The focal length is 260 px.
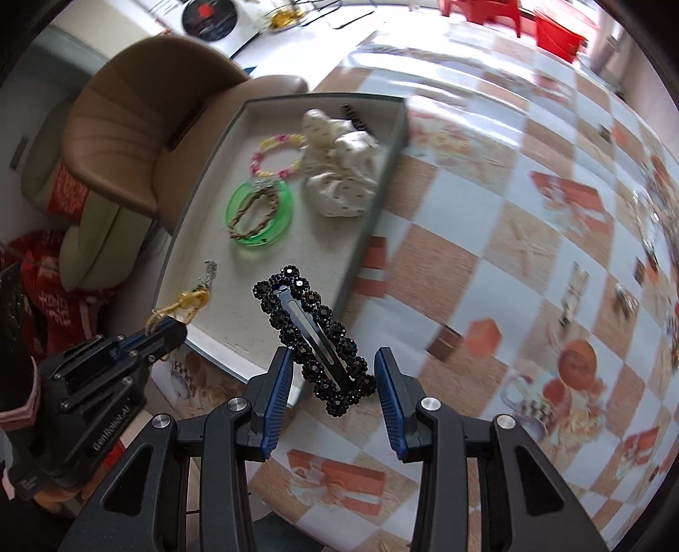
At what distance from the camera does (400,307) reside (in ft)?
0.668

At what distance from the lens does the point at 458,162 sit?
203 mm

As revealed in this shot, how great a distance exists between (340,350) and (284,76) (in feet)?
2.198

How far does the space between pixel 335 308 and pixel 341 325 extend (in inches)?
2.78

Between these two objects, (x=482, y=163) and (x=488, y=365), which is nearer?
(x=488, y=365)

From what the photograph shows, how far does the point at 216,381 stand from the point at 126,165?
0.698m

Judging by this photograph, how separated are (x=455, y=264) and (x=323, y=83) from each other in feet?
0.942

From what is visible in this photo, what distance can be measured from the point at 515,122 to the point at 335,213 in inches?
8.94

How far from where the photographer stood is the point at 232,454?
0.186ft

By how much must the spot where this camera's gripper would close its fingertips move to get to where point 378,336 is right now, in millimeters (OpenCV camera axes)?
(36, 1, 77)

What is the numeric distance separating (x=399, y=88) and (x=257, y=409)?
333 millimetres

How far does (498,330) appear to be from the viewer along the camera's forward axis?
0.175 m

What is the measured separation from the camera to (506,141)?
0.615 ft

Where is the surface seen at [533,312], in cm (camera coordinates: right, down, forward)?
(16.3, 1.8, 16.6)

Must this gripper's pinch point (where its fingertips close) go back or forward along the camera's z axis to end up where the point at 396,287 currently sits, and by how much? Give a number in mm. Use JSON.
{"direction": "forward", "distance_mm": 78}

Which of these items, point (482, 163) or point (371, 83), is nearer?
point (482, 163)

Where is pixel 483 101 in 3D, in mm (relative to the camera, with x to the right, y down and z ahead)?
(169, -210, 197)

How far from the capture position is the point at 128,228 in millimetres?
958

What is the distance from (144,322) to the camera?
1139 millimetres

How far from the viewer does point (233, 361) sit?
0.232 metres

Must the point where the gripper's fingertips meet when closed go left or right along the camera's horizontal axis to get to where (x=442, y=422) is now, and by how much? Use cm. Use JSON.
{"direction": "right", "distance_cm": 3.2}

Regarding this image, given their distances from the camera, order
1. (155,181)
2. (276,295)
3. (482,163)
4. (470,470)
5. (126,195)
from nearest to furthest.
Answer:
(276,295) < (470,470) < (482,163) < (126,195) < (155,181)

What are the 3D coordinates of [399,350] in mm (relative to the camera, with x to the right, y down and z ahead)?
(53, 48, 199)

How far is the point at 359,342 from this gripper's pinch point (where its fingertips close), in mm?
84

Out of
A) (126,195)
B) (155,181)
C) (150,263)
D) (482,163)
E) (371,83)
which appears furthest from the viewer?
(150,263)

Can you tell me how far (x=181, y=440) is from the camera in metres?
0.062

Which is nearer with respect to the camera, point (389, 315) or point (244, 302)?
point (389, 315)
